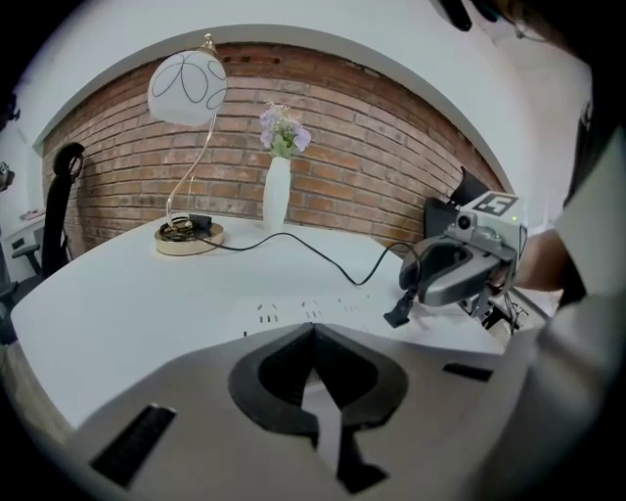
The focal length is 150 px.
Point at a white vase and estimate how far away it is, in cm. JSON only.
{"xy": [278, 191], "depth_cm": 38.8}
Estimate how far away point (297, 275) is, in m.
0.24
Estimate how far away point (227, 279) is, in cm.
19.8
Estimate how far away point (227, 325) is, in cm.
13.2
